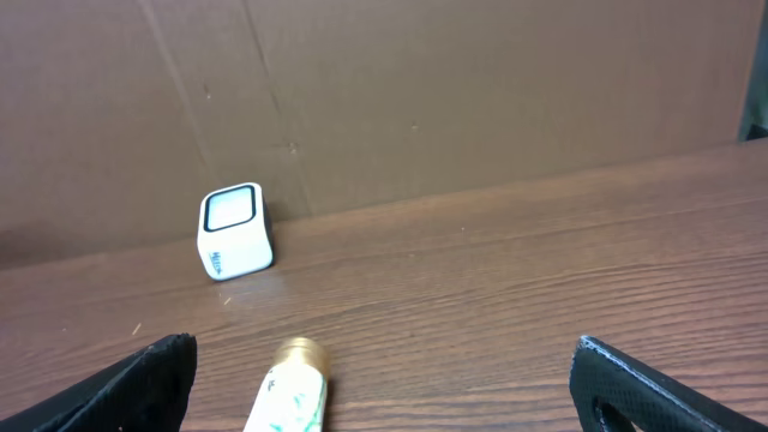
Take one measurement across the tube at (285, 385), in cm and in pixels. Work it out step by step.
Real size ≈ 4.8 cm
Edge pixels: (262, 382), (326, 392)
Apparent size = √((326 − 262)² + (392 − 382)²) = 65 px
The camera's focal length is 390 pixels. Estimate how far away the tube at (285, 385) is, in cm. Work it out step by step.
Depth = focal length × real size / apparent size = 390 × 4.8 / 65 = 28.8 cm
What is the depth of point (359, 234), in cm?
57.2
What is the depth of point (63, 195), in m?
0.679
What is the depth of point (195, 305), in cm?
48.7
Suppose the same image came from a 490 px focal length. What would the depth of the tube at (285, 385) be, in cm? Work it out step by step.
Depth = focal length × real size / apparent size = 490 × 4.8 / 65 = 36.2 cm
